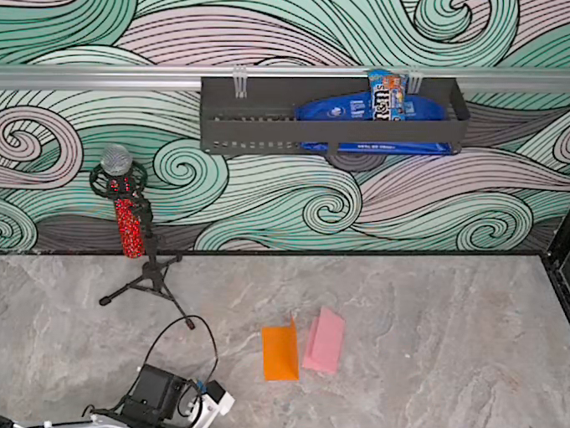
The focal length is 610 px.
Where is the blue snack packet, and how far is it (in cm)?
(387, 100), 91.7 cm
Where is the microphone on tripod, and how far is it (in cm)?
(118, 177), 100.3 cm
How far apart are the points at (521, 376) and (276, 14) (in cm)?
72.1
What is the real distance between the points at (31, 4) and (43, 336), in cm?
54.6
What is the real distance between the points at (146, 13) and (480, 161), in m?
0.64
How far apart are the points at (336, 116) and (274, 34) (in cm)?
15.6
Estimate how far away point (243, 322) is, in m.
1.13
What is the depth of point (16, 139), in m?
1.08
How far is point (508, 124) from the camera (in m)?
1.06
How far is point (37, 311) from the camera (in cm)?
114.8
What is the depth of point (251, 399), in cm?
102.2
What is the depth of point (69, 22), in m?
0.92
